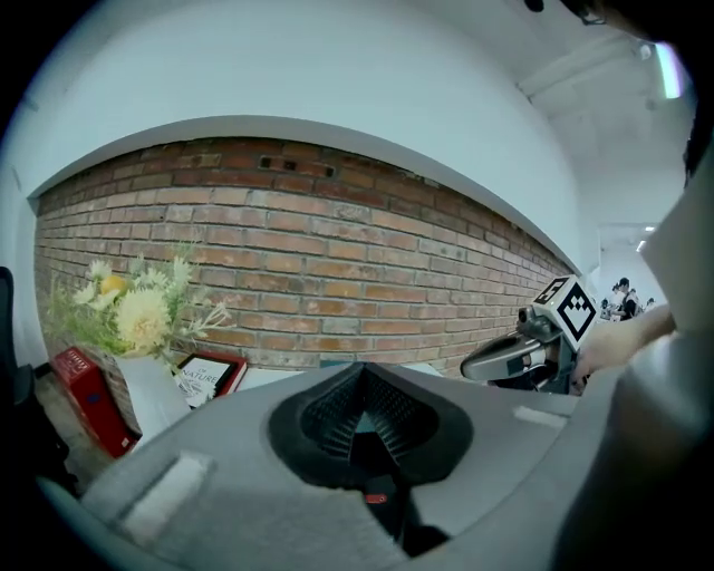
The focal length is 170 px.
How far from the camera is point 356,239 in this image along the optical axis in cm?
49.8

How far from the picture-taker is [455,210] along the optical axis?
23.13 inches

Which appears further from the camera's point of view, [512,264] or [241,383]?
[512,264]

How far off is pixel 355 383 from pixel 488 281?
33.55 inches

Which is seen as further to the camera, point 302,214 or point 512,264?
point 512,264

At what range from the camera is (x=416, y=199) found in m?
0.54

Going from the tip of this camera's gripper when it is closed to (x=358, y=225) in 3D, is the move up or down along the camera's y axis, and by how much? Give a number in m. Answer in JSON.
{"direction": "up", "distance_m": 0.227}

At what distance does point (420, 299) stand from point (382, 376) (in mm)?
538

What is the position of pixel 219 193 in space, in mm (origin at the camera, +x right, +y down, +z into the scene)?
(-407, -262, 374)

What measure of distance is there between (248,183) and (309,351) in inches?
21.30

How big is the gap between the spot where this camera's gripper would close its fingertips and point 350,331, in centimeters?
42.8

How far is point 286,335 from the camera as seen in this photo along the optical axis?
1.547 feet

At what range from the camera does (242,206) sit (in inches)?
15.75

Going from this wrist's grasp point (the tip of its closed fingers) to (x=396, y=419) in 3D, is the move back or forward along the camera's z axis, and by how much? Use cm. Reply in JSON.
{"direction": "back", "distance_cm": 4.2}

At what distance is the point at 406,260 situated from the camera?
0.55 metres

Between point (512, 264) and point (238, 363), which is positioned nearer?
point (238, 363)

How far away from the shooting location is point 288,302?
46.5cm

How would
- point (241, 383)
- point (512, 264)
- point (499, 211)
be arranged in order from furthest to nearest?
point (512, 264)
point (499, 211)
point (241, 383)

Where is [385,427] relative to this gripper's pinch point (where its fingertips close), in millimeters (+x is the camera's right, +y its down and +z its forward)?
(7, 26, -35)

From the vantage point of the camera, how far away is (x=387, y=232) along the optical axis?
1.715ft

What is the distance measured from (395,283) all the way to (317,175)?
0.42 m

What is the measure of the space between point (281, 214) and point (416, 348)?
0.65 metres

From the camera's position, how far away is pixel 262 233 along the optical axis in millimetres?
425

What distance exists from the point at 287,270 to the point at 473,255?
0.72 metres

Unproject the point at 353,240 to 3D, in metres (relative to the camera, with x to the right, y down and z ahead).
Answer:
(-0.017, -0.128, 0.496)

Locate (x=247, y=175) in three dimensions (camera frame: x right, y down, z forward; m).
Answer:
(-0.326, -0.314, 0.390)

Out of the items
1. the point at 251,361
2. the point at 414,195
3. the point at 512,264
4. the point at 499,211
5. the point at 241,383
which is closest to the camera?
the point at 241,383
